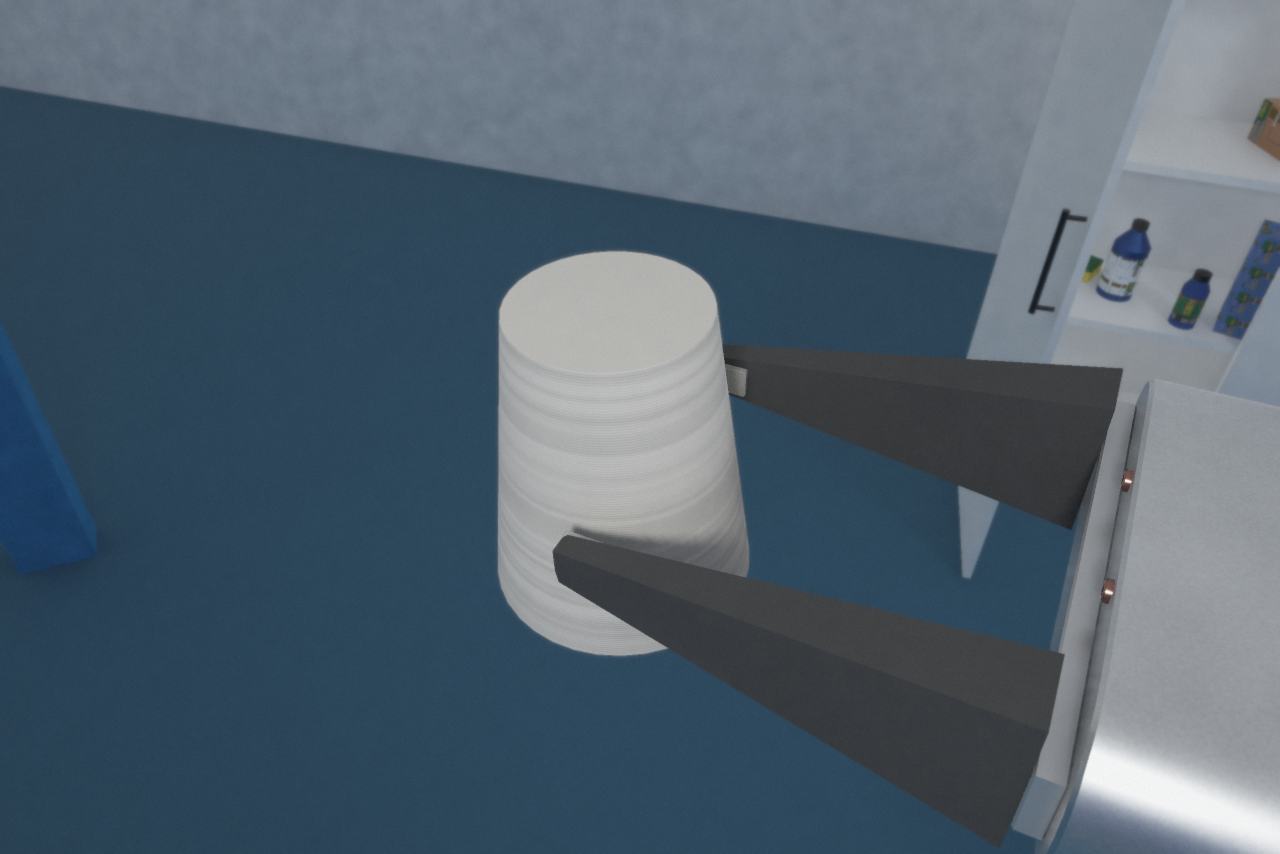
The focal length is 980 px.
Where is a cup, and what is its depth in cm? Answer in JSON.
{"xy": [612, 434], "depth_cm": 21.6}
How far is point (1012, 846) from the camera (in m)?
1.42
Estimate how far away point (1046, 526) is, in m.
1.93
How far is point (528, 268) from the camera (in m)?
2.60
